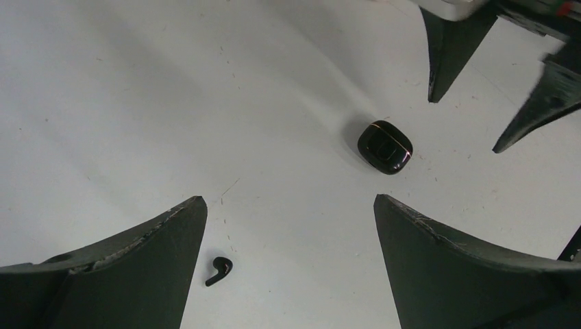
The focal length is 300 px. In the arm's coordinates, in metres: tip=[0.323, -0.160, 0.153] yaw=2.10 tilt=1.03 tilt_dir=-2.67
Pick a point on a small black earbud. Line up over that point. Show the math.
Small black earbud: at (223, 263)
Where the gripper would land: (276, 206)
Offset right in the image ≈ -0.050 m
Offset up in the image ≈ -0.051 m
Image right, in the arm's axes = (cos(yaw), sin(yaw)) = (cos(2.10), sin(2.10)) = (-0.505, 0.863)
Image up, in the arm's axes = (-sin(yaw), cos(yaw)) = (-0.863, -0.505)
Move = offset right × image right + offset up × image up = -0.050 × (-0.505, 0.863) + (-0.051) × (-0.863, -0.505) = (0.069, -0.017) m
Goal = tip + move = (0.323, -0.160) + (0.069, -0.017) = (0.392, -0.177) m
Distance to move = √(0.069² + (-0.017)²) = 0.071 m
Lined up before moving (within 0.02 m)? 0.071 ≥ 0.02, so no
